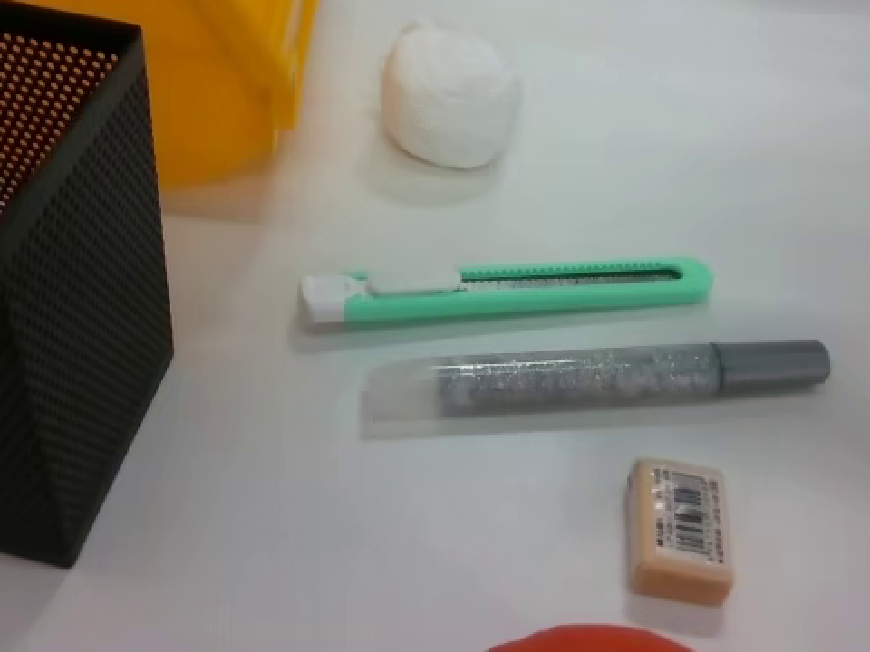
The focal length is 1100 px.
Width of the eraser located at [676, 506] greater than 3.5 cm? Yes or no? No
Actual length of the eraser located at [676, 506], please. Give it in cm. 3.3
How far from the camera would you say the eraser located at [676, 506] is, in cm? 27.1
